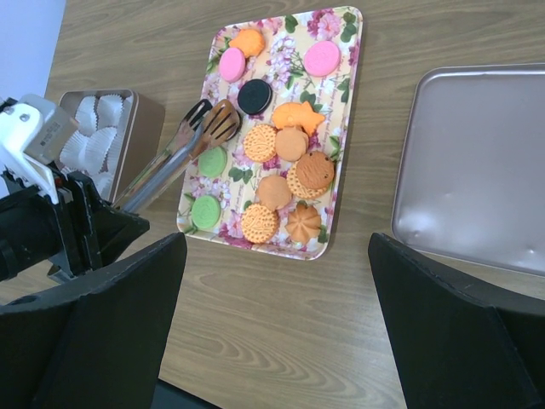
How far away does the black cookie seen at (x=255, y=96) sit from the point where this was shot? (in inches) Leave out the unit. 16.6
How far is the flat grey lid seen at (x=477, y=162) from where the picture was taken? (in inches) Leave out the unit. 12.3
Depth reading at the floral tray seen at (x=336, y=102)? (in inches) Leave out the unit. 15.1
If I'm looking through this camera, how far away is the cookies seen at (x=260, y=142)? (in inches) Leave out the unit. 16.0
